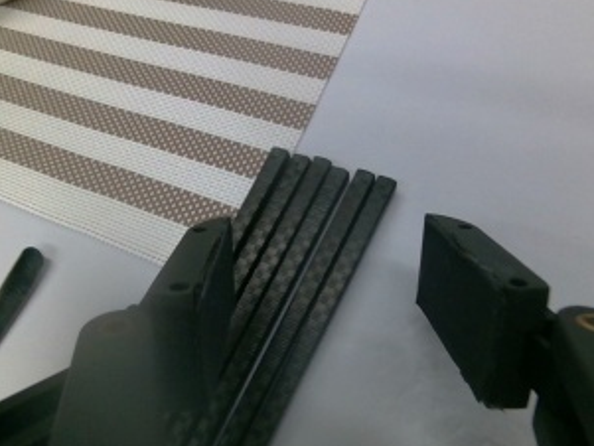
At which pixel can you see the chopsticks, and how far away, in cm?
[320, 210], 12.7 cm

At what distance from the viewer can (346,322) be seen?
0.387 feet

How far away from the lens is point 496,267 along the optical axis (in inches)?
2.90

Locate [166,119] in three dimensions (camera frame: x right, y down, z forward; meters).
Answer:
(-0.047, -0.038, 0.155)

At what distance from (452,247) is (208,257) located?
4.6cm

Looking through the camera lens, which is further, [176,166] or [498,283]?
[176,166]

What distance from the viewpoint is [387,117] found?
14.4cm

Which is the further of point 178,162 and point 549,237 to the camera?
point 178,162

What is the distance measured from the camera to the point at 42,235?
0.141 meters

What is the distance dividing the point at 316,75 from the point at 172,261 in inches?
3.99

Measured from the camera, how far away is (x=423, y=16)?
160 millimetres

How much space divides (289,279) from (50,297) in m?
0.076

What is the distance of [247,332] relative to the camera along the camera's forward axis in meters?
0.115

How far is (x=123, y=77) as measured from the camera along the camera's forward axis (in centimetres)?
16.6

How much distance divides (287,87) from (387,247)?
6.9cm

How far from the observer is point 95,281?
5.19 inches

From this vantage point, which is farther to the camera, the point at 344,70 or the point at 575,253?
the point at 344,70

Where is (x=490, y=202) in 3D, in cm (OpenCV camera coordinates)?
(5.7, -0.6, 12.7)
